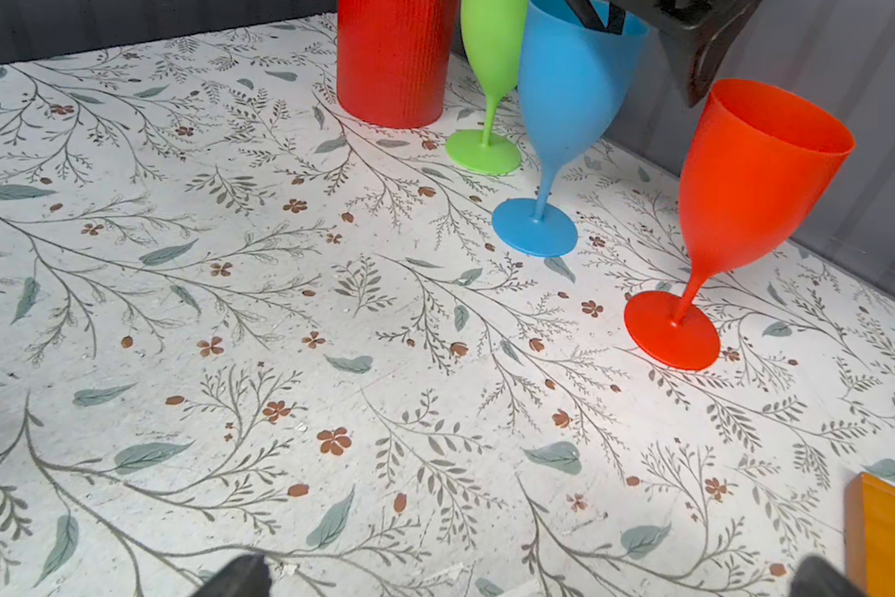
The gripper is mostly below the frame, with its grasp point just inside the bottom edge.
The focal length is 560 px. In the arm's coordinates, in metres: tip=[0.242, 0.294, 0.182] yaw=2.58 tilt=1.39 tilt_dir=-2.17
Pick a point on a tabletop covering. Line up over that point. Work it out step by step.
Tabletop covering: at (160, 319)
Where the gripper would land: below the picture
Error right in the picture: about -0.178 m
Error up in the picture: about 0.197 m
Picture right, in the arm's axes = (cos(yaw), sin(yaw)) = (cos(2.58), sin(2.58)) = (-0.846, 0.533)
Picture up, in the arm's axes = (-sin(yaw), cos(yaw)) = (-0.533, -0.846)
Move = error right * picture right + error up * picture up = -0.178 * (-0.846, 0.533) + 0.197 * (-0.533, -0.846) = (0.046, -0.262) m
New position = tip + move = (0.242, 0.294) + (0.046, -0.262) = (0.288, 0.032) m
Distance to move = sqrt(0.046^2 + (-0.262)^2) = 0.266 m
Lined up already (within 0.02 m)? 0.266 >= 0.02, so no
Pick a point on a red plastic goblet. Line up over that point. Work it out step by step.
Red plastic goblet: at (771, 148)
Where the gripper would land: below the picture
Error right in the picture: about 0.131 m
Error up in the picture: about 0.218 m
Picture right, in the arm's axes = (cos(yaw), sin(yaw)) = (cos(2.58), sin(2.58)) = (-0.846, 0.533)
Picture up, in the arm's axes = (-sin(yaw), cos(yaw)) = (-0.533, -0.846)
Move = error right * picture right + error up * picture up = 0.131 * (-0.846, 0.533) + 0.218 * (-0.533, -0.846) = (-0.227, -0.115) m
New position = tip + move = (0.242, 0.294) + (-0.227, -0.115) = (0.015, 0.179) m
Distance to move = sqrt((-0.227)^2 + (-0.115)^2) = 0.254 m
Lined up already (within 0.02 m)? 0.254 >= 0.02, so no
